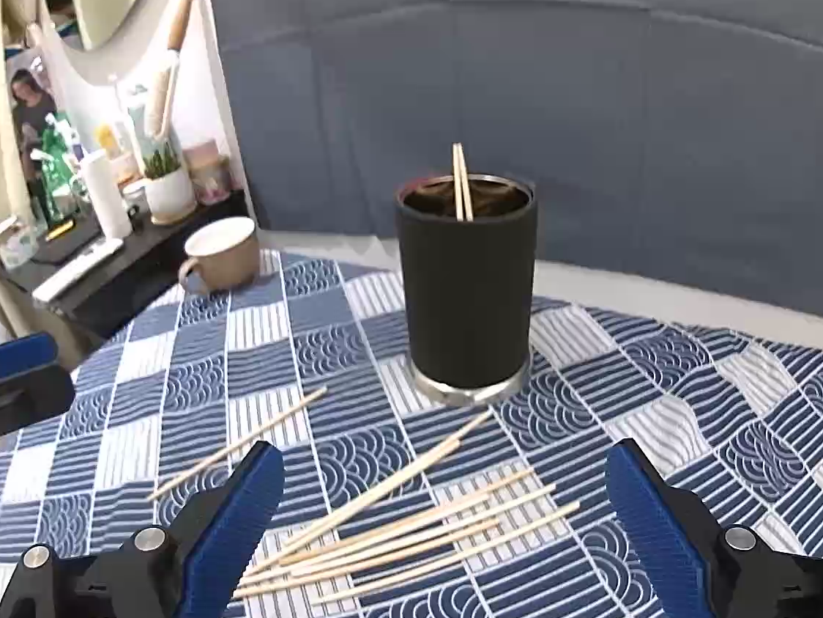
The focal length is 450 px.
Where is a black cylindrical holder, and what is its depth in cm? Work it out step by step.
Pixel: (468, 285)
Edge pixels: (404, 289), (531, 289)
Size in pixels = 531 - 404 = 127 px
True size ≈ 9.7 cm
Distance from the camera = focal length * true size / size in pixels = 450 * 9.7 / 127 = 34.4 cm
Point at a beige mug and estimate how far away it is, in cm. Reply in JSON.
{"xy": [221, 256], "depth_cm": 50.1}
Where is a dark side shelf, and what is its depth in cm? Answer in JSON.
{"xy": [105, 277], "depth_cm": 49.0}
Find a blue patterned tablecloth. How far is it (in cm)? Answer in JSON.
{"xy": [770, 424], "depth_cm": 31.4}
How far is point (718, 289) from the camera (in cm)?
45.8
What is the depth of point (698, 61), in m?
0.33
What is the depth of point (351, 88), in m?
0.49
